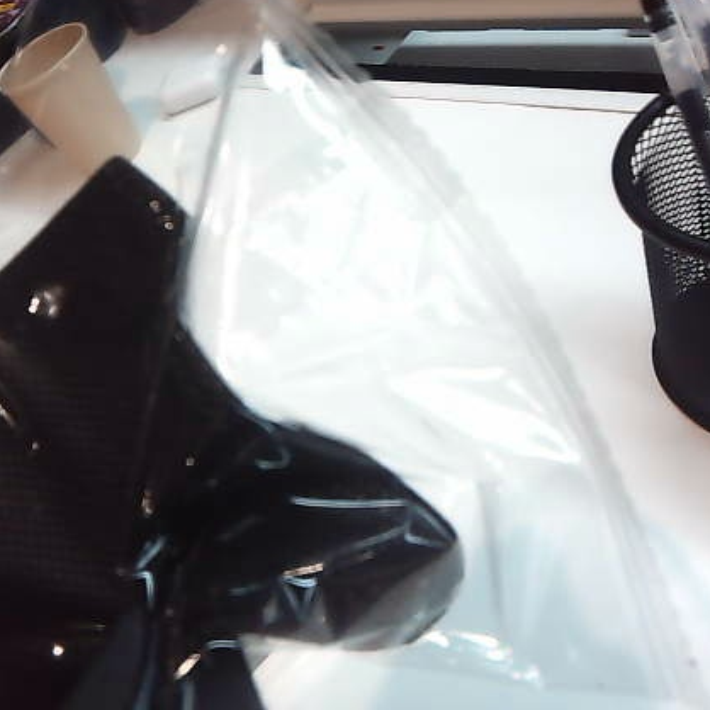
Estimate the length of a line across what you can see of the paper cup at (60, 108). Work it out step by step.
Actual size: about 6.2 cm
Edge pixels: (33, 123), (110, 84)
Apparent size = sqrt((110 - 33)^2 + (123 - 84)^2) = 86 px
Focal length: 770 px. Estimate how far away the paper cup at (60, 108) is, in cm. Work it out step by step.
Distance from the camera = focal length * actual size / apparent size = 770 * 6.2 / 86 = 55.5 cm
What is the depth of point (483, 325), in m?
0.349
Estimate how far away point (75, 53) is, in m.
0.528
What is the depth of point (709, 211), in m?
0.241
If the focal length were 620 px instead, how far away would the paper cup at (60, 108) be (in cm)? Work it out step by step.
Distance from the camera = focal length * actual size / apparent size = 620 * 6.2 / 86 = 44.7 cm
